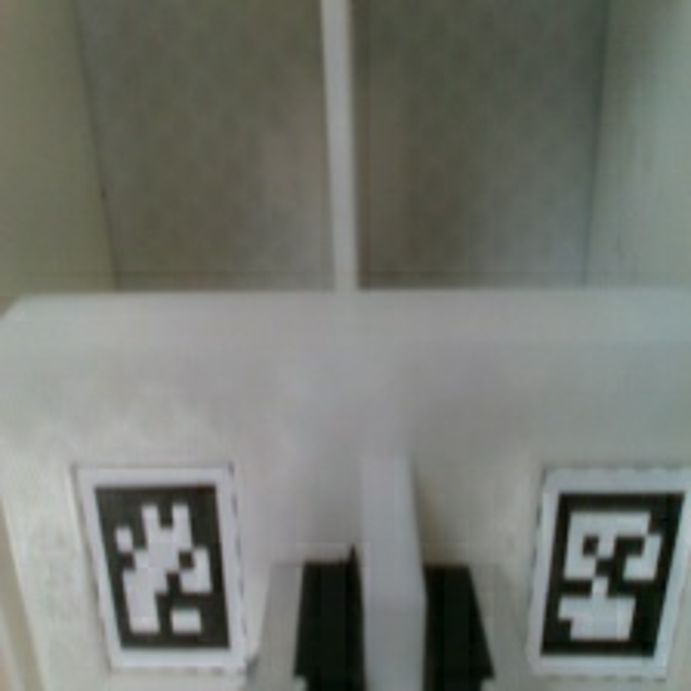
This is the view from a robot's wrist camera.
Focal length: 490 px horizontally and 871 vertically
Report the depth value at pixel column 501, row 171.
4.8 in
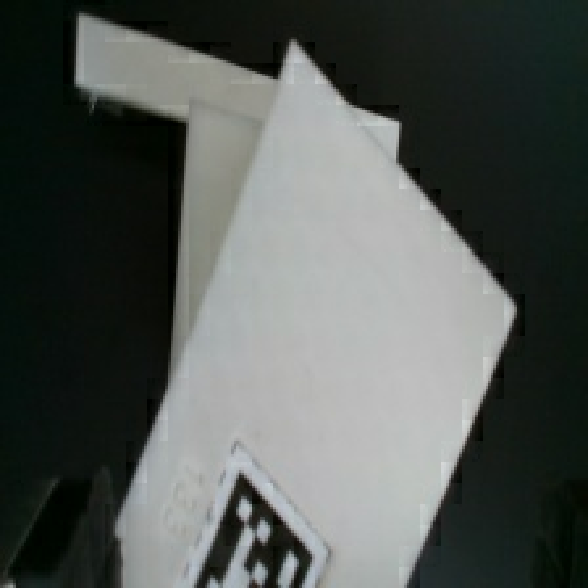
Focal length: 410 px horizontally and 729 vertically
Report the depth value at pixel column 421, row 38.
10.1 in
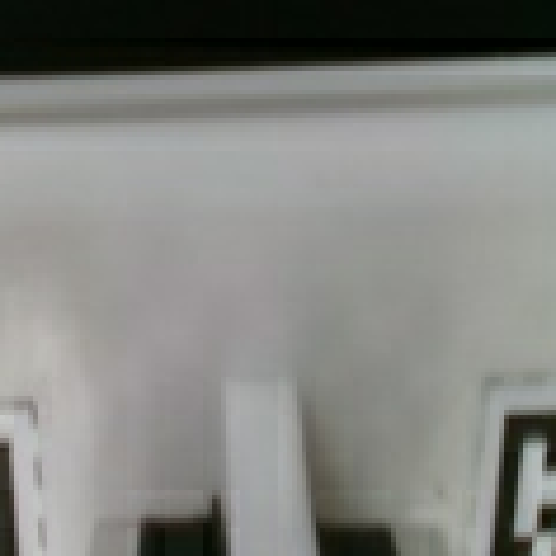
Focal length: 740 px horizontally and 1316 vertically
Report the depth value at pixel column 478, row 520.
4.8 in
